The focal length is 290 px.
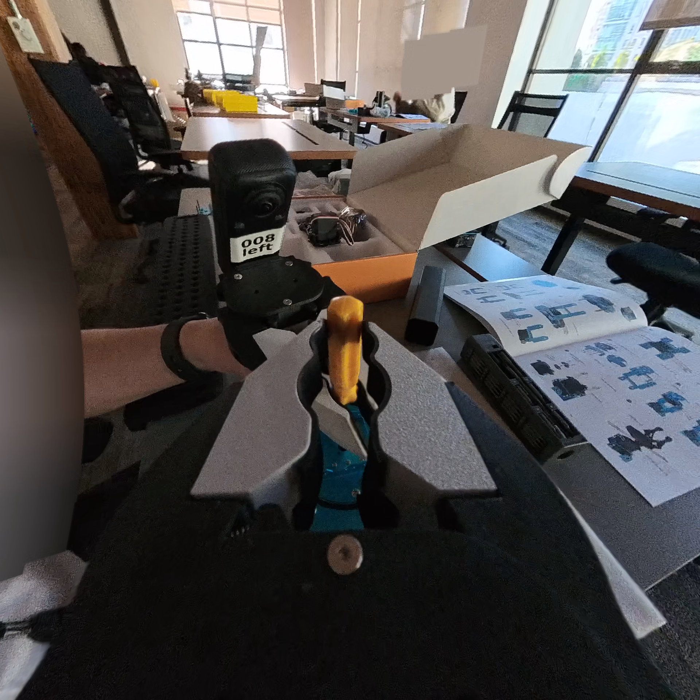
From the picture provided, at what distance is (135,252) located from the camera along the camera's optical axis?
212.4 cm

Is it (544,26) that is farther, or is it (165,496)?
(544,26)

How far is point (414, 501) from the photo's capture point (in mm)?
68

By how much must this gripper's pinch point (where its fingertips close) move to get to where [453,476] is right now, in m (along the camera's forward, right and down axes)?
(-0.086, 0.025, 0.042)

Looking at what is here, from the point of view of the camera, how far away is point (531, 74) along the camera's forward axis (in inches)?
132.32

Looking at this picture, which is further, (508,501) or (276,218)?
(276,218)

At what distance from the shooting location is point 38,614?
20.0 centimetres

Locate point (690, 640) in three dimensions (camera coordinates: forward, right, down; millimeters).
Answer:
(734, 851, 724)

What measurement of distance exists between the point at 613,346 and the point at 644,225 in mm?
1018

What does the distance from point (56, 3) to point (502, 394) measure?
7893 millimetres

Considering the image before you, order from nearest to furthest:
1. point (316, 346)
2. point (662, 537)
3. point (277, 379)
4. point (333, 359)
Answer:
point (277, 379), point (316, 346), point (333, 359), point (662, 537)

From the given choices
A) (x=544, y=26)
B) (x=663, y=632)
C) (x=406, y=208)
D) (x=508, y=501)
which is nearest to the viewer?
(x=508, y=501)

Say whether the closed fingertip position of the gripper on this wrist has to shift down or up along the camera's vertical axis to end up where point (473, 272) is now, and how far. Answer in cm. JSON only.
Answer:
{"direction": "up", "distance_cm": 15.5}

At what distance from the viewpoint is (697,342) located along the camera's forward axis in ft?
5.429

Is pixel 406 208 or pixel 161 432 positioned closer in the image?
pixel 161 432

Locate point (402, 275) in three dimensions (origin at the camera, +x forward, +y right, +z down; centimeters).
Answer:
(49.7, 8.9, -12.6)

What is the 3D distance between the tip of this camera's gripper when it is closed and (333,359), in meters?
0.020

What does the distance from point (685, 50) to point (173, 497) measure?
4204mm

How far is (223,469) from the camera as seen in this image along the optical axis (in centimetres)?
6.8

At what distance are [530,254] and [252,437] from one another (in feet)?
9.663

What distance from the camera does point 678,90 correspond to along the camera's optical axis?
7.836ft

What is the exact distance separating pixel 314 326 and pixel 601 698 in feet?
0.370

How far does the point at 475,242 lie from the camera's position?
750mm

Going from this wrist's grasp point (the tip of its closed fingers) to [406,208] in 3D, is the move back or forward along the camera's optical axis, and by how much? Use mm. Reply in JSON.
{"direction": "forward", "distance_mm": 449}

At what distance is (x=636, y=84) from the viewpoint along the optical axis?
2.590 metres

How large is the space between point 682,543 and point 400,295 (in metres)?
0.432

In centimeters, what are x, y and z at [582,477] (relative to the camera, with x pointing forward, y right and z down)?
(29.9, 23.7, 13.0)
